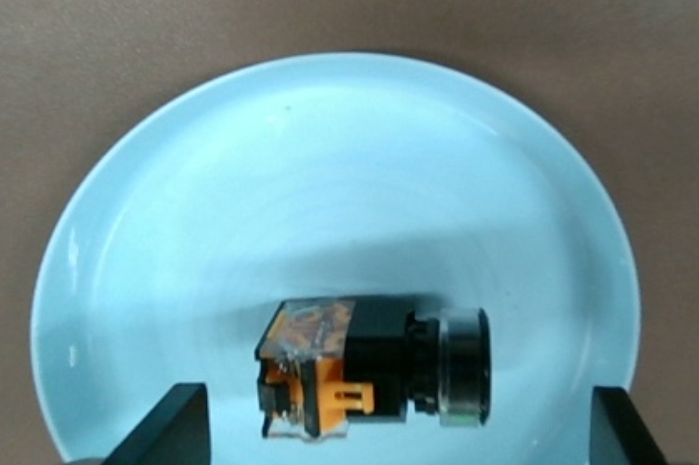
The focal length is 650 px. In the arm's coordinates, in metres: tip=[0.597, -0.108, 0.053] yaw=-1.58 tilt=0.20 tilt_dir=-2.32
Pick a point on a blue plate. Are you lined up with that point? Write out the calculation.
Blue plate: pixel (313, 176)
Going straight down, the gripper lands at: (393, 381)
Gap right in the image: about -0.020 m
Gap up in the image: about 0.053 m
Image right, in the arm's axes = (cos(yaw), sin(yaw)) = (cos(-1.58), sin(-1.58)) = (-0.009, -1.000)
Image up, in the arm's axes = (-sin(yaw), cos(yaw)) = (1.000, -0.009)
Move = gap right * image right + gap up * image up = -0.020 * (-0.009, -1.000) + 0.053 * (1.000, -0.009) = (0.053, 0.020) m
New position = tip + move = (0.597, -0.108) + (0.053, 0.020) = (0.650, -0.088) m
Length of the move = sqrt(0.053^2 + 0.020^2) = 0.057 m
Lined up (within 0.02 m)? 0.057 >= 0.02, so no
